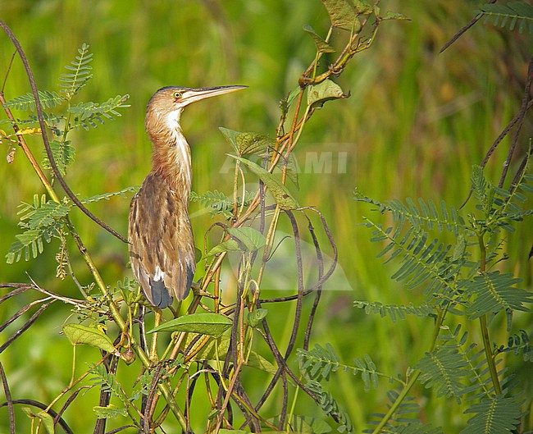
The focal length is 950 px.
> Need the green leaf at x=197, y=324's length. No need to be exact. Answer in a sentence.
I make the green leaf at x=197, y=324 about 70 mm.
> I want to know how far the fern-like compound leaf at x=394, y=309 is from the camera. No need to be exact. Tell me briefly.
882 mm.
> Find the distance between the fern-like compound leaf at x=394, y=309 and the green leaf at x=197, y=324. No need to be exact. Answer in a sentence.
I get 204 mm.
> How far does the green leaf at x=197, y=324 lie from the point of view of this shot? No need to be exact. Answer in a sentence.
The green leaf at x=197, y=324 sits about 779 mm away.
